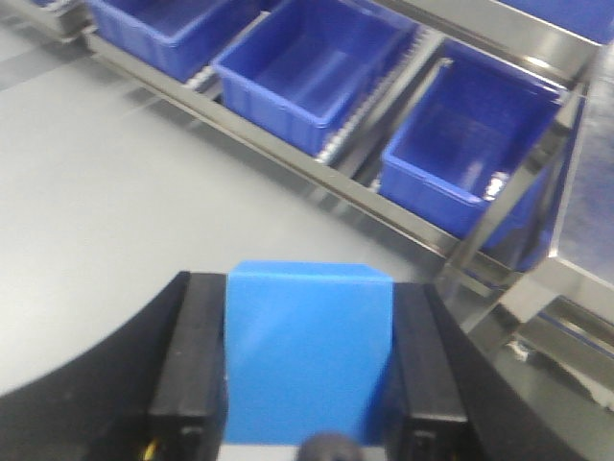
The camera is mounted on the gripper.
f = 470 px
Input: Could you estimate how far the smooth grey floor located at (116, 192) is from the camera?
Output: approximately 134.6 centimetres
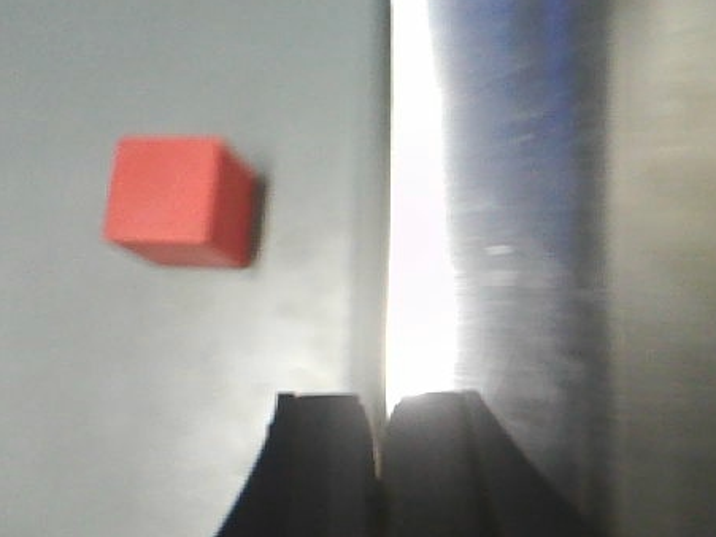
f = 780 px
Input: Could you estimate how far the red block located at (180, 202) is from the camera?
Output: approximately 25.3 centimetres
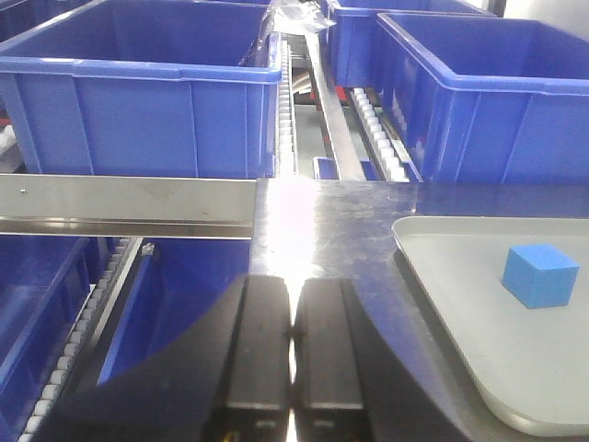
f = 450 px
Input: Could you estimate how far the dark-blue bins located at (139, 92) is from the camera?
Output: approximately 53.5 centimetres
